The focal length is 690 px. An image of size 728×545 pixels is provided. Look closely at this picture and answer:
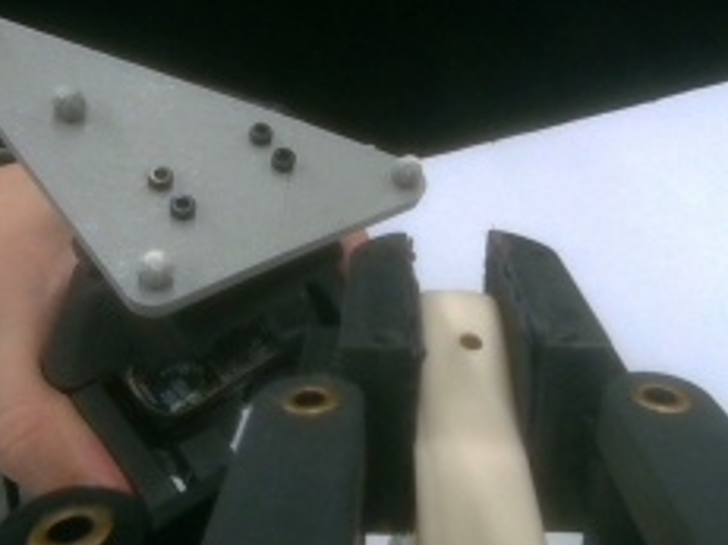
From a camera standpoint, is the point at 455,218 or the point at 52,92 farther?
the point at 455,218

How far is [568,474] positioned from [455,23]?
0.945 m

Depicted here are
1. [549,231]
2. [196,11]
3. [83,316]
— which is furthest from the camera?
[196,11]

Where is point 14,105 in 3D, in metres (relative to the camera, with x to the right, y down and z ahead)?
(-0.063, -0.030, 0.123)

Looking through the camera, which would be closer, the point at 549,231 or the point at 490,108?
the point at 549,231

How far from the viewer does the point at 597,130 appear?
47.7 cm

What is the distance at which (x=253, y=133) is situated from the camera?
129 millimetres

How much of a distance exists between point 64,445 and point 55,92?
0.071 m

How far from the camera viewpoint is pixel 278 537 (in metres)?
0.054

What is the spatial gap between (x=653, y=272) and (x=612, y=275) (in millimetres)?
22

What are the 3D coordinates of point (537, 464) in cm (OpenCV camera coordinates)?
(2.0, 2.2, 7.8)

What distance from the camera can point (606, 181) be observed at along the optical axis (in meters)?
0.433

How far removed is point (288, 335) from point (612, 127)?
0.389 metres

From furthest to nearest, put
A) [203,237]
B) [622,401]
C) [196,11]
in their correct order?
[196,11] > [203,237] > [622,401]

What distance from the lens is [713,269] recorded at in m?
0.359

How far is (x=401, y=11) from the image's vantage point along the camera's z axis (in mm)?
891

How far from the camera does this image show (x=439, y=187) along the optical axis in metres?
0.461

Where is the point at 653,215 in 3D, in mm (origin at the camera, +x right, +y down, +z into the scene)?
(173, -34, 401)

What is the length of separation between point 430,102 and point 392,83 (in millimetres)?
75

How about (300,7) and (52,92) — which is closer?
(52,92)

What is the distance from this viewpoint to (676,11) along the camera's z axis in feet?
3.679

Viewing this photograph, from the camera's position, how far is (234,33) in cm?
80.6
